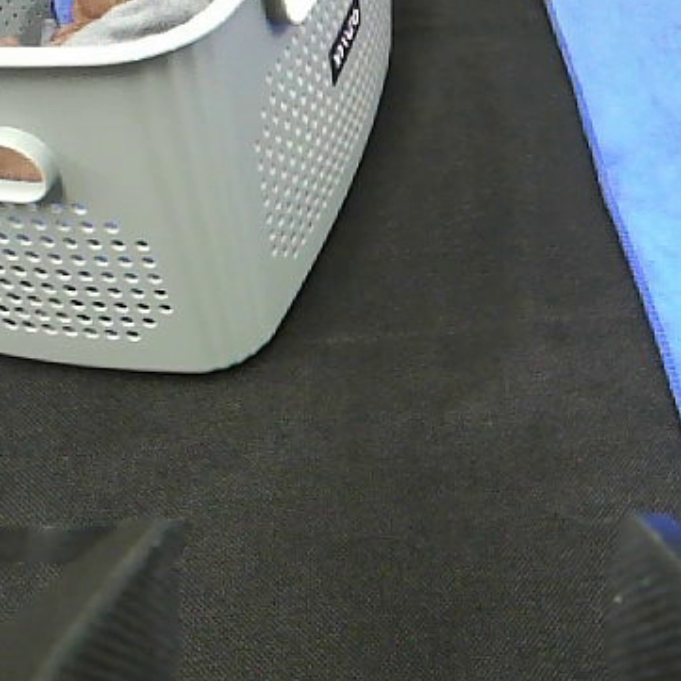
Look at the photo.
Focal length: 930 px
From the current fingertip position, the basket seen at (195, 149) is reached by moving 7.2 centimetres to the left, 1.3 centimetres up and 26.1 centimetres forward.
